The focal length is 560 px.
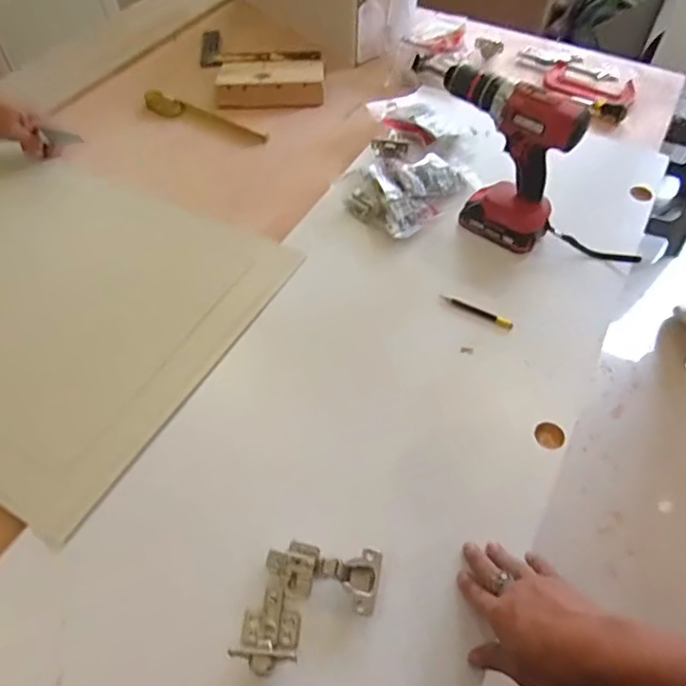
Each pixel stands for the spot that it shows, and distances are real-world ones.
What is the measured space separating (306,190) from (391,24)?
47.4 cm

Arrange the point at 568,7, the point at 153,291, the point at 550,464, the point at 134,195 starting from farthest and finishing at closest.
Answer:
the point at 568,7 → the point at 134,195 → the point at 153,291 → the point at 550,464

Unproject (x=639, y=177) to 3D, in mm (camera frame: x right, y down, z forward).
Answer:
(483, -269, 912)

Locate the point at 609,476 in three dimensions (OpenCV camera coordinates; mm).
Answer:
(689, 344, 1447)

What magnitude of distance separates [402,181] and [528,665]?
0.65m

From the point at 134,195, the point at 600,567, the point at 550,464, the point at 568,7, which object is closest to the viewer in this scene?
the point at 550,464

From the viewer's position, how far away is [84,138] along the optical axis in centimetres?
98.9

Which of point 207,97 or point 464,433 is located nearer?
point 464,433

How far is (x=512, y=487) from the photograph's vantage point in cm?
61.5

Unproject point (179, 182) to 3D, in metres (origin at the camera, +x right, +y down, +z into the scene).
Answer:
(-0.263, -0.259, 0.902)

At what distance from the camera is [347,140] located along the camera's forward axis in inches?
42.02

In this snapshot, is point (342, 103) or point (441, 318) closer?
point (441, 318)

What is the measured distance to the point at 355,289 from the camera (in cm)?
78.3

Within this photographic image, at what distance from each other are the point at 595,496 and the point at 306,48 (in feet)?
4.08

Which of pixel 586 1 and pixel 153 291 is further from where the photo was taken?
pixel 586 1

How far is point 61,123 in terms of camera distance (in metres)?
0.99

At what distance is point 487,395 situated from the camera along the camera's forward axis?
686 millimetres

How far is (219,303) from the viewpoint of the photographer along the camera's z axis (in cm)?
74.9

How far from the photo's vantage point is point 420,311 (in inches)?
30.02

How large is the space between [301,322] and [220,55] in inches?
30.10

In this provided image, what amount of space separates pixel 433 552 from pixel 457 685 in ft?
0.38

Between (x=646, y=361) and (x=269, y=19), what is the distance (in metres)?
1.36

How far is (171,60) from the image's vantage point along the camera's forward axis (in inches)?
46.17
